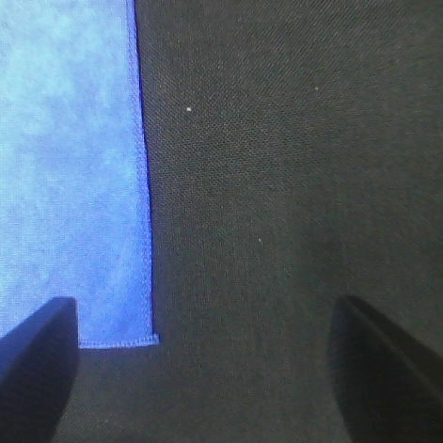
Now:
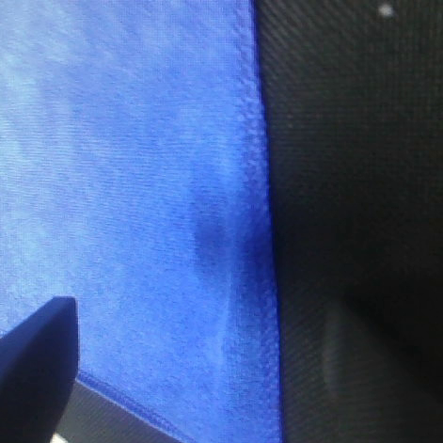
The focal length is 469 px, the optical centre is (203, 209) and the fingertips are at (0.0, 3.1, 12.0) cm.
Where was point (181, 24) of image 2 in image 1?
[108, 114]
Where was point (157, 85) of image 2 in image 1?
[93, 140]
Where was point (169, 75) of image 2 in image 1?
[100, 135]
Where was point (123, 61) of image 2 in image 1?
[74, 131]
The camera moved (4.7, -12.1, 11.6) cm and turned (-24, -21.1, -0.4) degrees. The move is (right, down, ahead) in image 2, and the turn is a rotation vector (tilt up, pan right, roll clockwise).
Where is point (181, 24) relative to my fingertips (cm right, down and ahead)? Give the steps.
Match in image 1: (108, 114)
Lens distortion: small
With the camera's turn undone = (108, 114) rotated by (24, 21.1, 0.4) degrees = (286, -126)
Shift in y = -126 - 24 = -150 px
Pixels from centre = -126 - 209 = -335 px
Depth = (focal length * move down - pixels from centre * move ahead) / shift = (469 * (-12.1) - (-335) * 11.6) / (-150) = (-5674.9 - (-3886)) / (-150) = -1788.9 / (-150) = 11.9 cm
Right of the camera = (x - centre x) * depth / focal length = (181 - 203) * 11.9 / 469 = -0.6 cm
Down from the camera = (y - centre y) * depth / focal length = (24 - 209) * 11.9 / 469 = -4.7 cm
From the fingertips = (right, down, depth) - fingertips = (-0.6, -4.7, 11.9) - (0.0, 3.1, 12.0) = (-0.6, -7.8, -0.1) cm
Between the fingers? no
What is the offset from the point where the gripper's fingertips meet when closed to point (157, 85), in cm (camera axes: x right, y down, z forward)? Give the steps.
Match in image 1: (93, 140)
Lens distortion: small
With the camera's turn undone = (93, 140) rotated by (24, 21.1, 0.4) degrees = (269, -87)
Shift in y = -87 - 85 = -172 px
Pixels from centre = -87 - 209 = -296 px
Depth = (focal length * move down - pixels from centre * move ahead) / shift = (469 * (-12.1) - (-296) * 11.6) / (-172) = (-5674.9 - (-3433.6)) / (-172) = -2241.3 / (-172) = 13.0 cm
Right of the camera = (x - centre x) * depth / focal length = (157 - 203) * 13.0 / 469 = -1.3 cm
Down from the camera = (y - centre y) * depth / focal length = (85 - 209) * 13.0 / 469 = -3.4 cm
From the fingertips = (right, down, depth) - fingertips = (-1.3, -3.4, 13.0) - (0.0, 3.1, 12.0) = (-1.3, -6.5, 1.0) cm
Between the fingers? no
